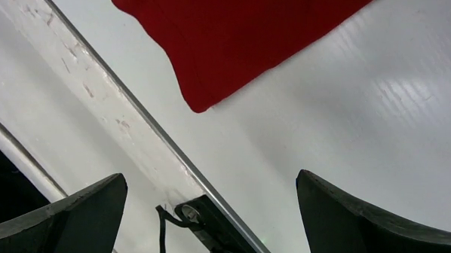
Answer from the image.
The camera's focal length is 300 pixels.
Query: If the hand keeps moving straight where it points, how far until the fingertips are level with the red shirt at [265, 16]?
Result: 8.3 centimetres.
Query: L/R offset to the red shirt at [265, 16] from the tips?
Result: Right: 3.1 centimetres.
